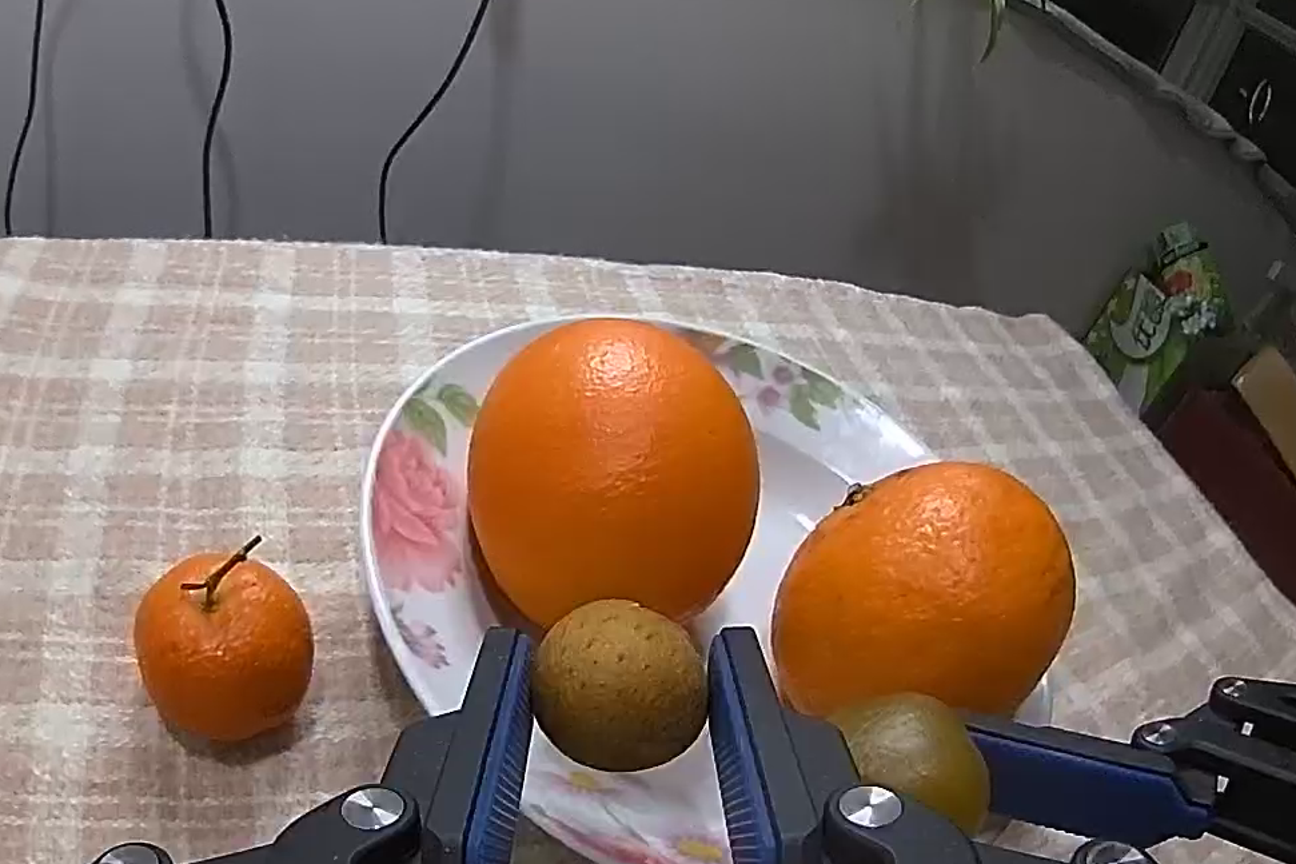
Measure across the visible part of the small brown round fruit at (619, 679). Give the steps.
Physical span: about 2.5 cm
Edges: (619, 600), (619, 772)
Apparent span = 772 - 600 = 172 px
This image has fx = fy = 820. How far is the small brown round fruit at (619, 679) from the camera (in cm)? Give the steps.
Distance = focal length * physical span / apparent span = 820 * 2.5 / 172 = 11.9 cm
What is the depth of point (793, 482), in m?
0.247
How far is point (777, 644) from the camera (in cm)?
17.9
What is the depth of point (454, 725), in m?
0.096
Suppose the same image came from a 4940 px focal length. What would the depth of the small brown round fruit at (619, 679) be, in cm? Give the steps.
Distance = focal length * physical span / apparent span = 4940 * 2.5 / 172 = 71.8 cm
